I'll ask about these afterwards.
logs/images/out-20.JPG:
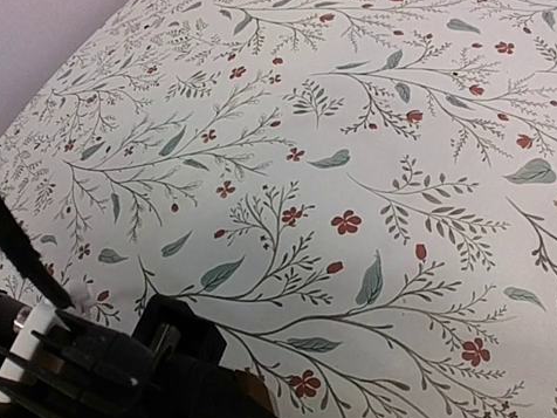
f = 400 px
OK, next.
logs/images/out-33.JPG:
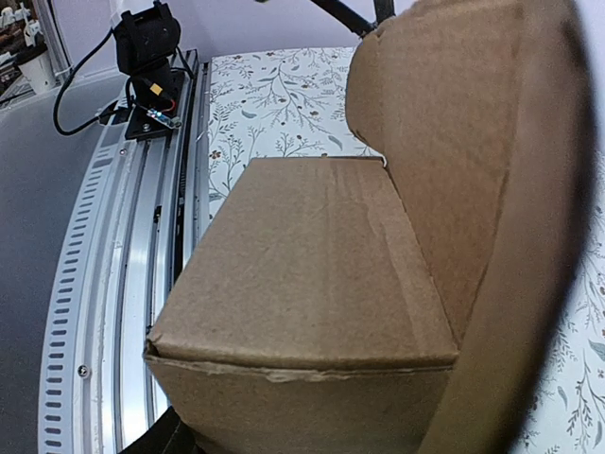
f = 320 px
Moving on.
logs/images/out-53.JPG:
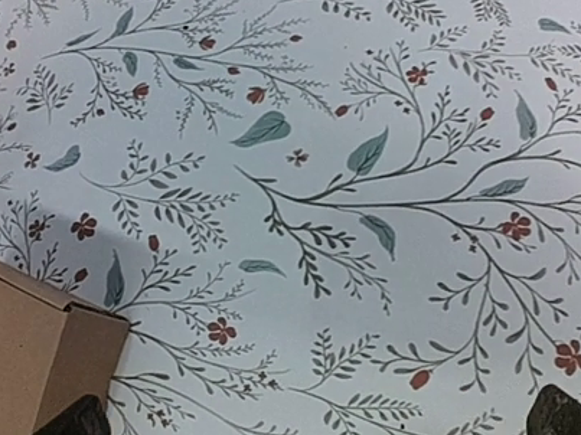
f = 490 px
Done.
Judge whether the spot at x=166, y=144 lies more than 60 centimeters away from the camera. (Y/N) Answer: N.
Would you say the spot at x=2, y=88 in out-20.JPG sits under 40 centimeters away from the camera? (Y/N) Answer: N.
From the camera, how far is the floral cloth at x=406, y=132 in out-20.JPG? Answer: Roughly 25.6 centimeters.
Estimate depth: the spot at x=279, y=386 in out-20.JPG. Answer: It's 19.5 centimeters away.
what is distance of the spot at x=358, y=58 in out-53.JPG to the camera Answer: The camera is 28.5 centimeters from the spot at x=358, y=58 in out-53.JPG.
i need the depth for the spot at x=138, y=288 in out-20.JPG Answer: It's 26.2 centimeters away.
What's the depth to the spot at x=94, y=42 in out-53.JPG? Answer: About 32.0 centimeters from the camera.
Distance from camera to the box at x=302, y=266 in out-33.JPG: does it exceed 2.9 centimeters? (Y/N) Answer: Y.
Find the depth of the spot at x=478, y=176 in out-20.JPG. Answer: Estimated at 22.2 centimeters.
